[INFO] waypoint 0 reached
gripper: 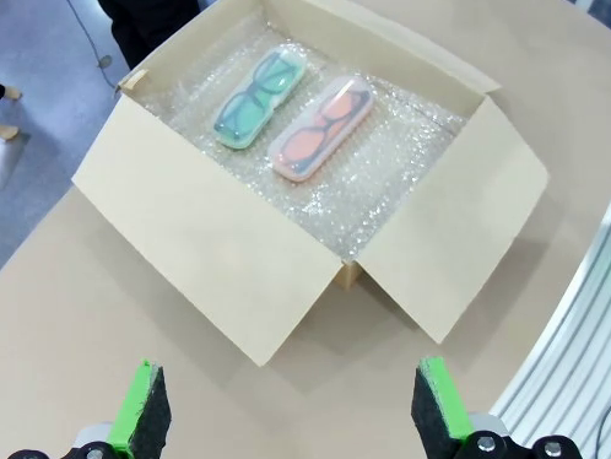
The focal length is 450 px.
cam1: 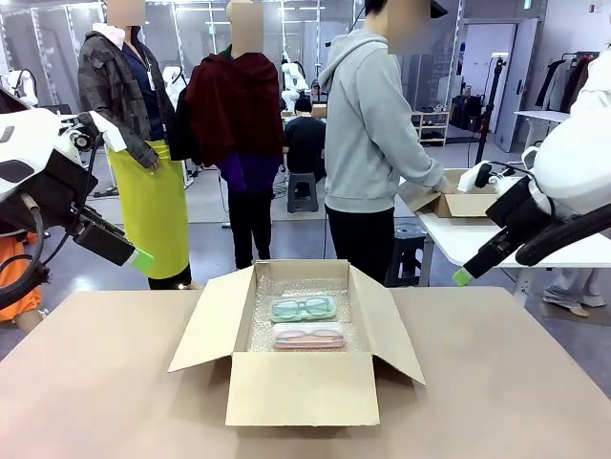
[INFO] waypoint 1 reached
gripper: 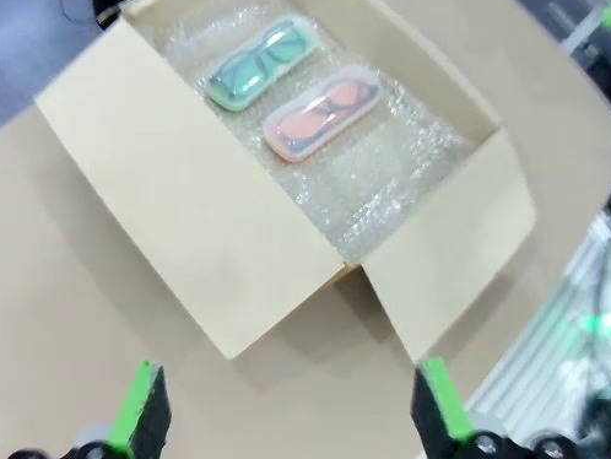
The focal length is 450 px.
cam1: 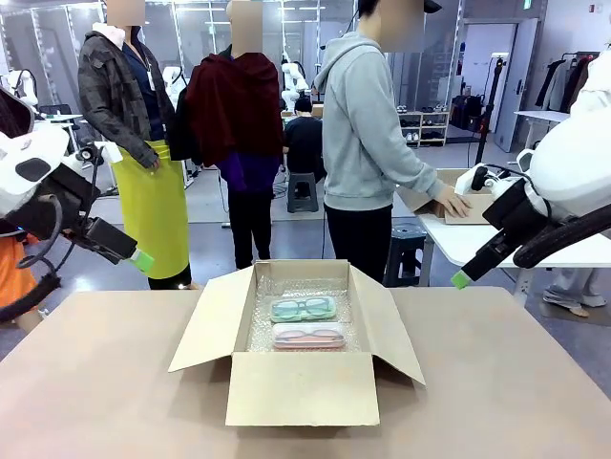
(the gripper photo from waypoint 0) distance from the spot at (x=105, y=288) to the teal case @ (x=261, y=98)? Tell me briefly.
roughly 31.5 cm
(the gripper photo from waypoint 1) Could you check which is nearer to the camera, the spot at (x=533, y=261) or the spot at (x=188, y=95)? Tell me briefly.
The spot at (x=188, y=95) is nearer.
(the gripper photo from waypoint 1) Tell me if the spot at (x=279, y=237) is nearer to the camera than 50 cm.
Yes.
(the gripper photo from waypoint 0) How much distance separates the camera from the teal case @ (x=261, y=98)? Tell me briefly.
56.4 cm from the camera.
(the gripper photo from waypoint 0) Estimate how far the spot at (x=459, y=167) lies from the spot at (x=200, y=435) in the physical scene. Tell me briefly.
Roughly 39.6 cm.
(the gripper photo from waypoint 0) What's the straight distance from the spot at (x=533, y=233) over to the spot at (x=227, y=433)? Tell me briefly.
Just about 43.0 cm.
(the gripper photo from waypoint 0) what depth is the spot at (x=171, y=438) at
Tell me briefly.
Looks like 44.3 cm.
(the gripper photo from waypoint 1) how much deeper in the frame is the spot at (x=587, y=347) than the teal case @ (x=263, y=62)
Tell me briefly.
Depth difference is 19.9 cm.
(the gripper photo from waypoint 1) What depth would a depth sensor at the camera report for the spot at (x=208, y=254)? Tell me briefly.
About 37.3 cm.
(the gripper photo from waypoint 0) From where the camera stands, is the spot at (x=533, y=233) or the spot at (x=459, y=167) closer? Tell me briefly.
The spot at (x=459, y=167) is closer.
